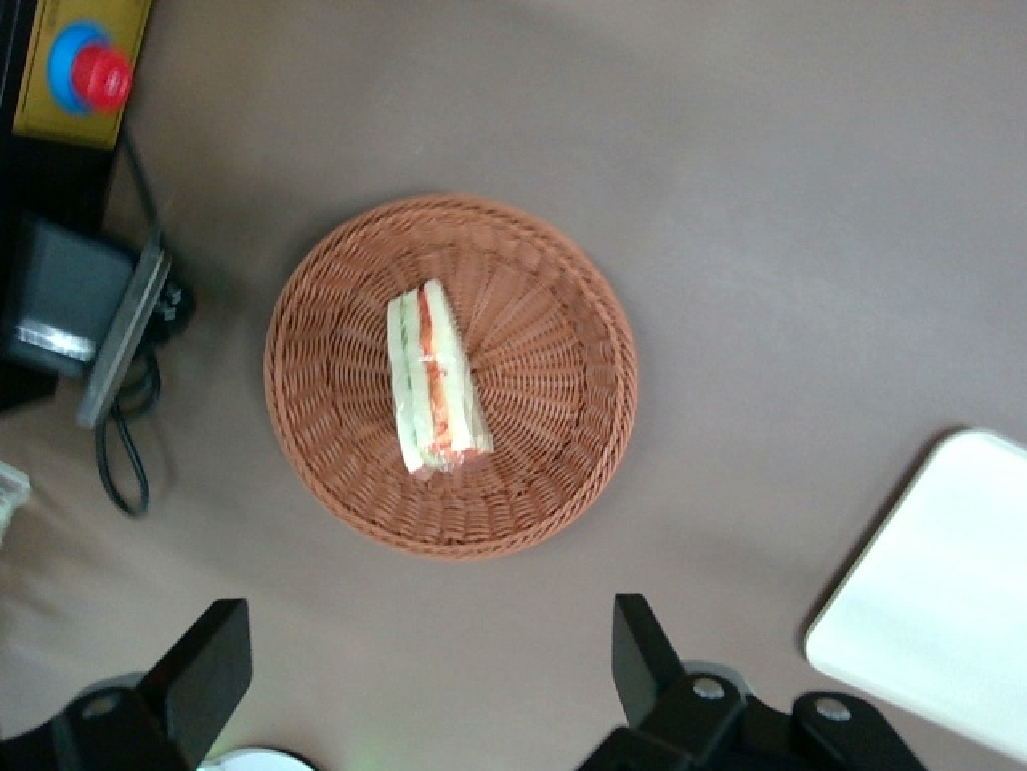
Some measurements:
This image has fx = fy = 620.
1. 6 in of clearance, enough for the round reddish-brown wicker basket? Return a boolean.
false
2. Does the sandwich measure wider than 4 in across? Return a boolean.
false
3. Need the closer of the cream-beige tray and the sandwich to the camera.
sandwich
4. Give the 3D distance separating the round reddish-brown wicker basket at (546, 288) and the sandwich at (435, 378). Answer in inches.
5
